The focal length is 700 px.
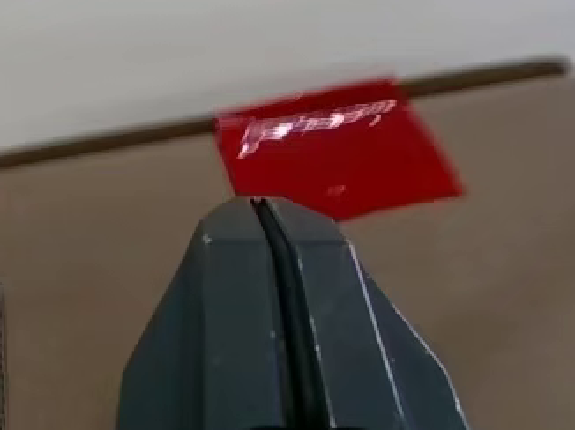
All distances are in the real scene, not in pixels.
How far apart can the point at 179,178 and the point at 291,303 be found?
2.41 inches

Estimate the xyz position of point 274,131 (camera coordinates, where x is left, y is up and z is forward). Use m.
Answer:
(0.003, 0.017, 0.137)

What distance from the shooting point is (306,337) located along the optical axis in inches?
2.59

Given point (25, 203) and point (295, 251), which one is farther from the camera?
point (25, 203)

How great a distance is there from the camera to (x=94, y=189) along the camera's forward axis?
0.404 ft

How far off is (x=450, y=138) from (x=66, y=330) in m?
0.081

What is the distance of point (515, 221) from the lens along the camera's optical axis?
0.411 ft

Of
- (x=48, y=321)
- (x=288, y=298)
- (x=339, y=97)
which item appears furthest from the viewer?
(x=339, y=97)

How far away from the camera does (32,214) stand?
11.9cm

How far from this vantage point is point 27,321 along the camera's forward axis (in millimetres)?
106

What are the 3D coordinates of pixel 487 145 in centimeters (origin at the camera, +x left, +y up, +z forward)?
(-3.8, 1.4, 13.9)

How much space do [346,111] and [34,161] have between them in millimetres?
63

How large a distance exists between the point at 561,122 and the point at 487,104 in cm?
1.4

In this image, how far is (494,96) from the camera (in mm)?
147

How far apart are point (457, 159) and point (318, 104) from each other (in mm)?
30

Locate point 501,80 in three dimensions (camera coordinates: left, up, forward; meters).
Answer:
(-0.046, 0.029, 0.154)

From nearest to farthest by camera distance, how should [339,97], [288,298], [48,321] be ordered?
[288,298] → [48,321] → [339,97]

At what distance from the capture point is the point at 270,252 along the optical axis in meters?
0.075

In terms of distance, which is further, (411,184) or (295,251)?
(411,184)

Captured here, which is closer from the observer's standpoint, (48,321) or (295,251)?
(295,251)

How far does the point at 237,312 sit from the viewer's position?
66 millimetres

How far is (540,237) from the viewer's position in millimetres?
123

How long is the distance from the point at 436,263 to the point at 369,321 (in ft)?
0.171
